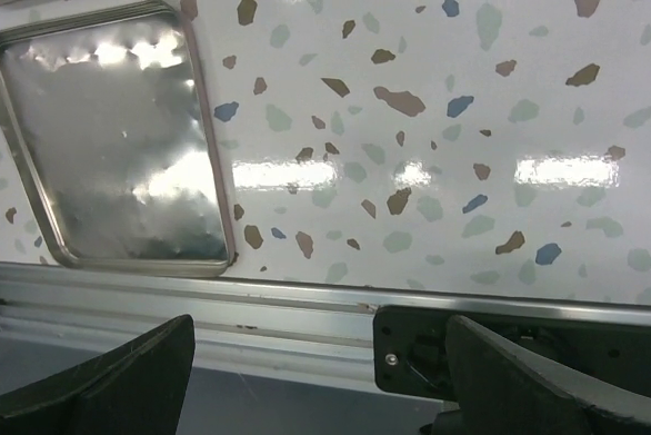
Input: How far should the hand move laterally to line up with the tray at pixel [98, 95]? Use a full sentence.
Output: To line the gripper up with the tray at pixel [98, 95], it needs to move 6 inches to the left.
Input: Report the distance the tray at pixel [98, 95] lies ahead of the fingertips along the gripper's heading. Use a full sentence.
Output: Projected onto the approach axis, the distance from the fingertips to the tray at pixel [98, 95] comes to 9 inches.
